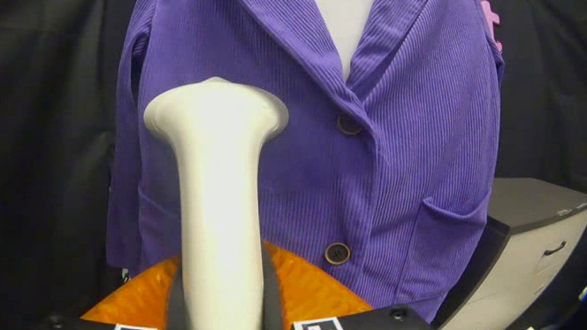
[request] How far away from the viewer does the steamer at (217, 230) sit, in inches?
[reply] 4.4
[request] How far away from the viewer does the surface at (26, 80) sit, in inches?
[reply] 18.6
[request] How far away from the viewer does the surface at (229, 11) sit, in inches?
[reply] 8.2
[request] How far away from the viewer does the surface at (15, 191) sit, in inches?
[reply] 19.4
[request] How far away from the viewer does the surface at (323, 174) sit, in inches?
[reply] 9.3
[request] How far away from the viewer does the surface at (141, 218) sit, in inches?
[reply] 8.8
